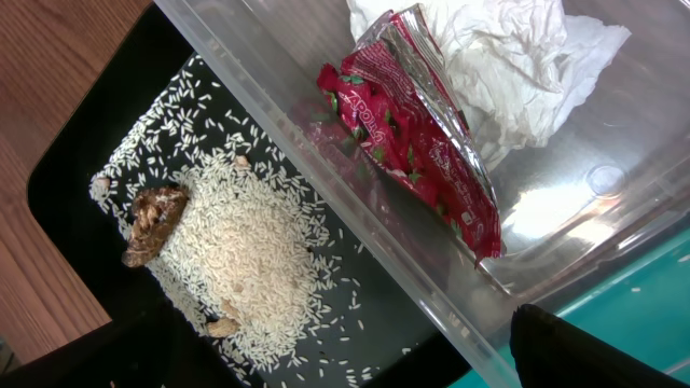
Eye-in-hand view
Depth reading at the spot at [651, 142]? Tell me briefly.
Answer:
It's 18.0 cm away.
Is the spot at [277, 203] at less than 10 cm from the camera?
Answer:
No
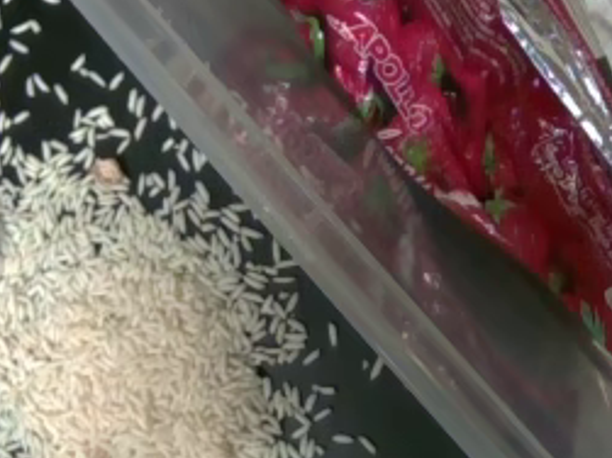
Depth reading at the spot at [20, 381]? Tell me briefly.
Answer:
It's 25.8 cm away.
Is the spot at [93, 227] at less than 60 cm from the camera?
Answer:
Yes
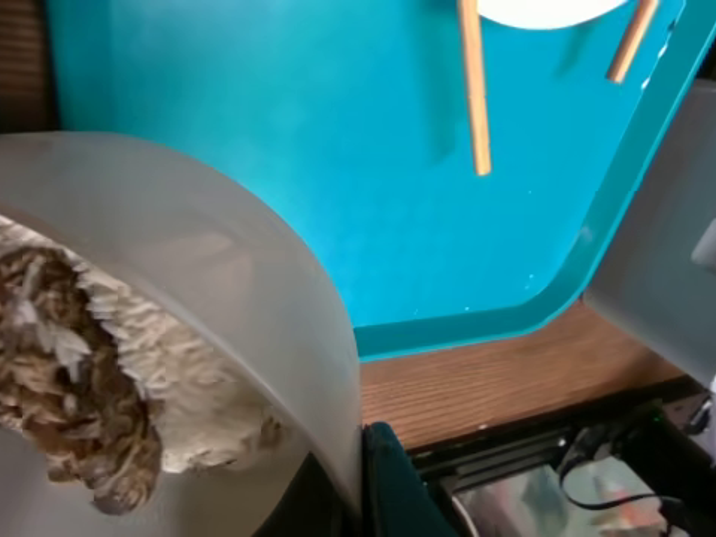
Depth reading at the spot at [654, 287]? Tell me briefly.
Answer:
It's 31.6 cm away.
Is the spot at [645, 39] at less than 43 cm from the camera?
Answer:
Yes
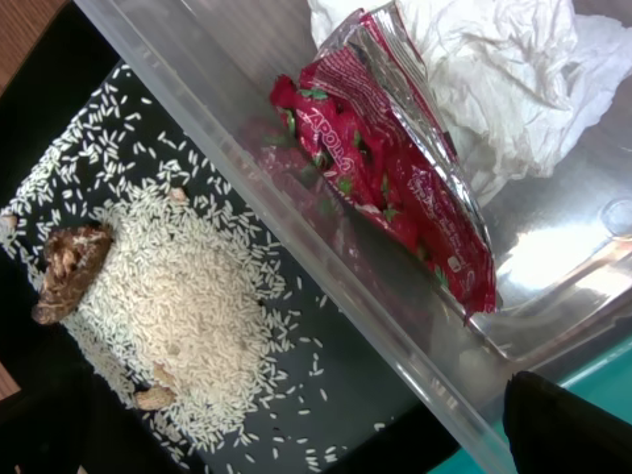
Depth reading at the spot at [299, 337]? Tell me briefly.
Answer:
It's 23.0 cm away.
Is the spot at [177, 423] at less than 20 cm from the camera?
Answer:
No
